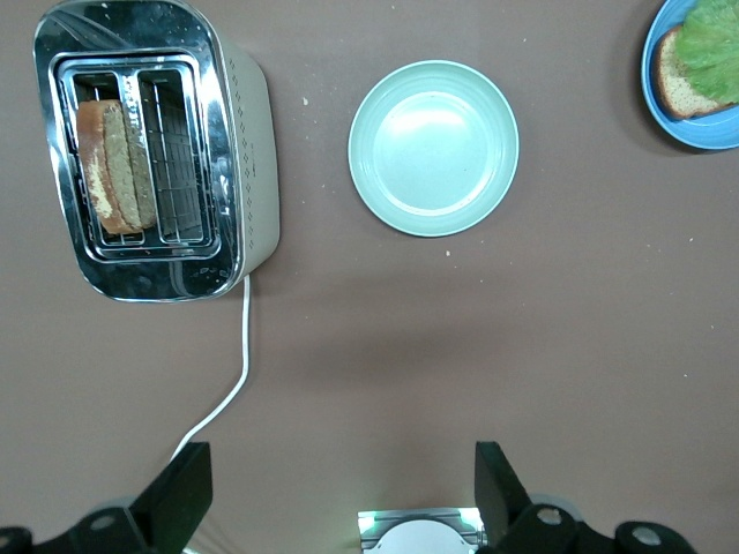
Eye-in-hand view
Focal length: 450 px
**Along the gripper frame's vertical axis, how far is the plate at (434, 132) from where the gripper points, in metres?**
0.207 metres up

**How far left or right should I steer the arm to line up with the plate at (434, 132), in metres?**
0.083 metres to the right

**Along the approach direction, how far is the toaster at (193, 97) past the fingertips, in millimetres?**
212 millimetres

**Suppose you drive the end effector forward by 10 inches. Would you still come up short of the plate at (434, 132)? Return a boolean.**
true

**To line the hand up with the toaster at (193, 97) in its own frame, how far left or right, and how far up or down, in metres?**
0.135 metres to the left, 0.193 metres up

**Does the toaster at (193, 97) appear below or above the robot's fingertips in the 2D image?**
above

